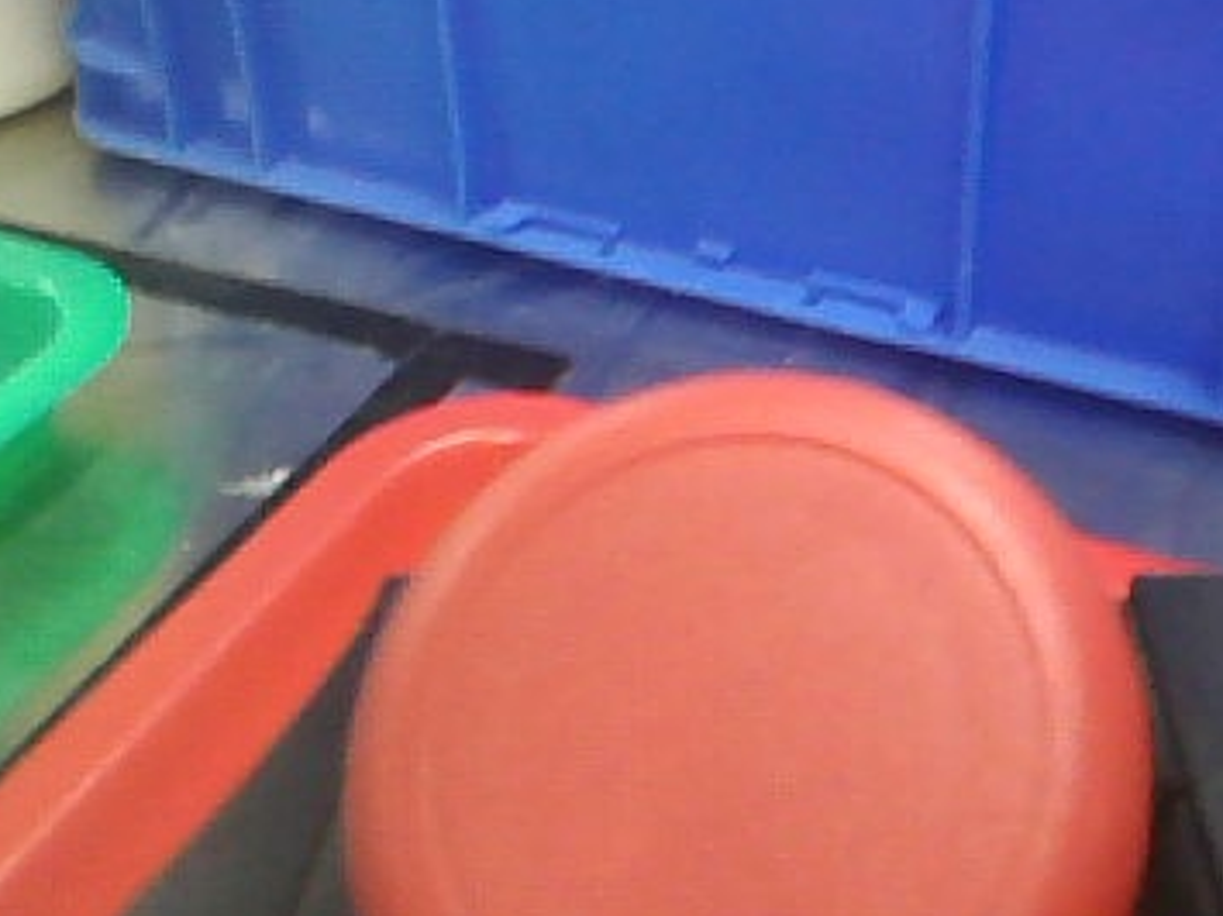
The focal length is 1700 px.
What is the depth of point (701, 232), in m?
0.432
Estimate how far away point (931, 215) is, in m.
0.404
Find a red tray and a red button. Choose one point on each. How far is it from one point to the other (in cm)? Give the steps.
Red tray: pixel (29, 879), depth ≈ 25.9 cm
Red button: pixel (749, 800), depth ≈ 7.8 cm
Difference across the image ≈ 13.7 cm
Depth difference = 25.9 - 7.8 = 18.1 cm
Straight-line distance = √(difference across the image² + depth difference²) = √(13.7² + 18.1²) = 22.7 cm
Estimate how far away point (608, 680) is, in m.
0.081
